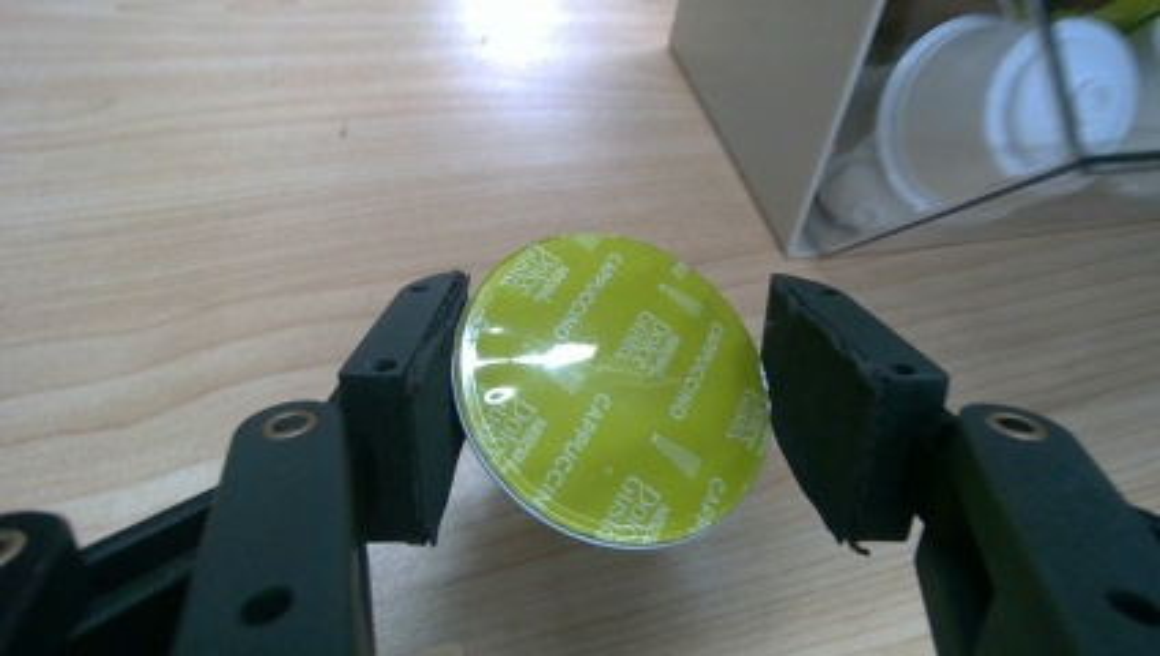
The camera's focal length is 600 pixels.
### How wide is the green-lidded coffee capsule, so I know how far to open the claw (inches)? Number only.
1.8

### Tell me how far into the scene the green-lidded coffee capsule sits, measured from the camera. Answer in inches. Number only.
3.2

